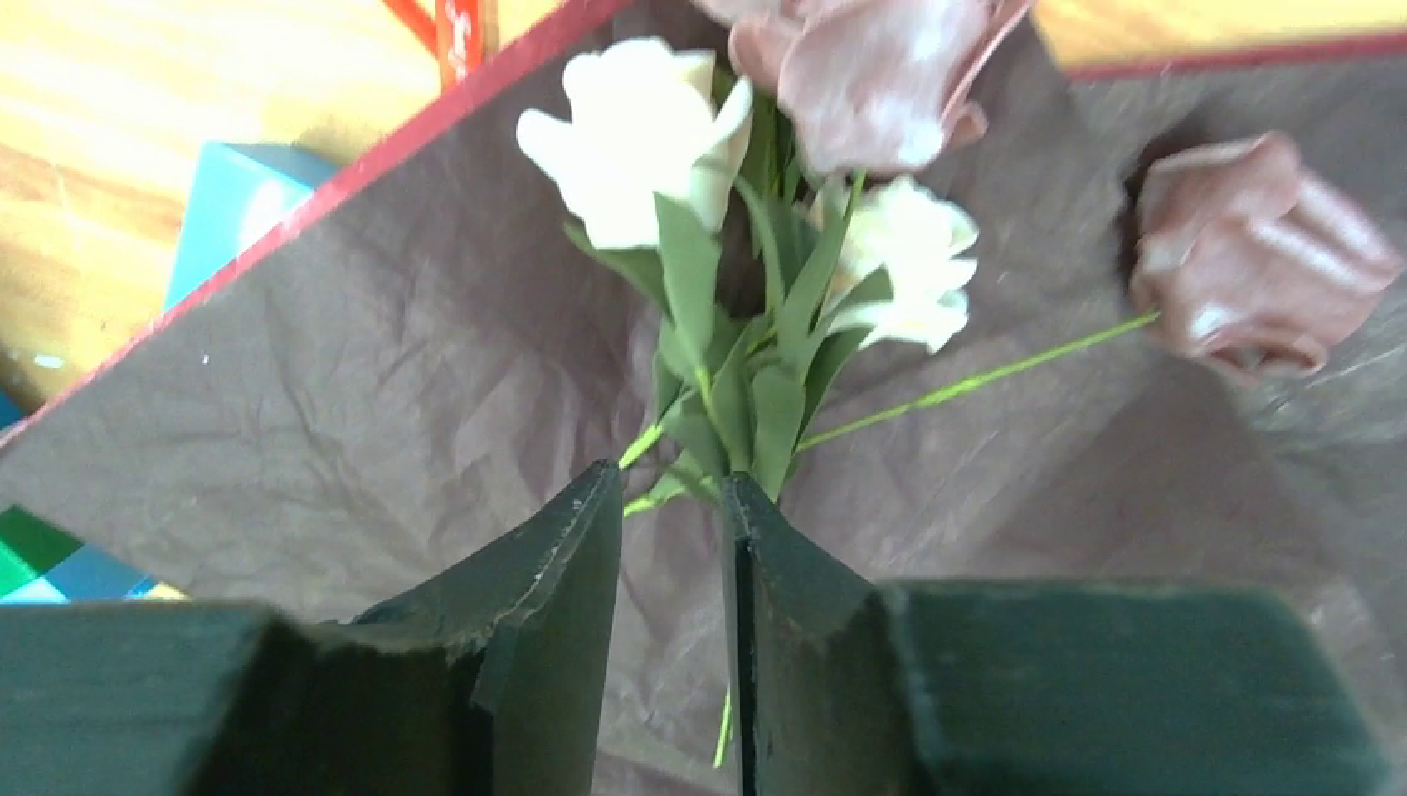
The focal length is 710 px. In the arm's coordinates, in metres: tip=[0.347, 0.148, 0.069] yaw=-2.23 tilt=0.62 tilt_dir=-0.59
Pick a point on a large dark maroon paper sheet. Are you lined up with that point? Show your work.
Large dark maroon paper sheet: pixel (354, 413)
Spot straight below the gripper: (675, 453)
Error right in the image ≈ -0.083 m
Error up in the image ≈ 0.006 m
Image right, in the arm's axes = (cos(yaw), sin(yaw)) = (cos(-2.23), sin(-2.23)) = (-0.612, -0.790)
Image up, in the arm's axes = (-sin(yaw), cos(yaw)) = (0.790, -0.612)
Move = error right · image right + error up · image up = -0.083 · (-0.612, -0.790) + 0.006 · (0.790, -0.612) = (0.056, 0.062) m
New position = tip + move = (0.347, 0.148) + (0.056, 0.062) = (0.403, 0.210) m
Distance to move = √(0.056² + 0.062²) = 0.084 m
Lined up (within 0.02 m)? 0.084 ≥ 0.02, so no
